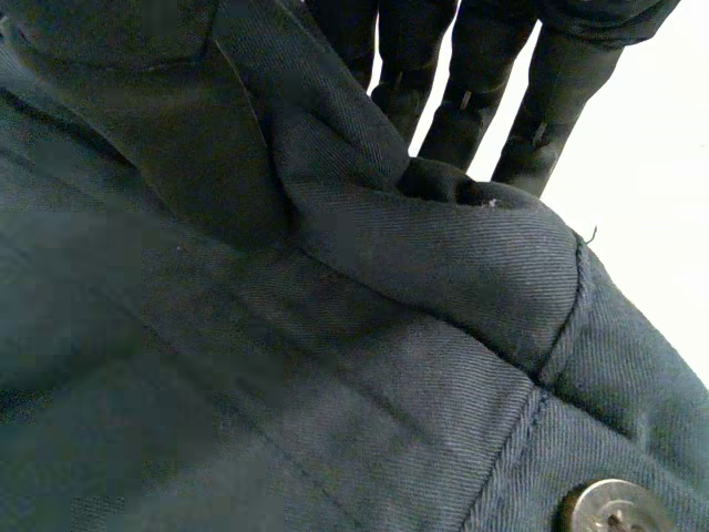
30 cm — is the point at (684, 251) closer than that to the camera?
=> no
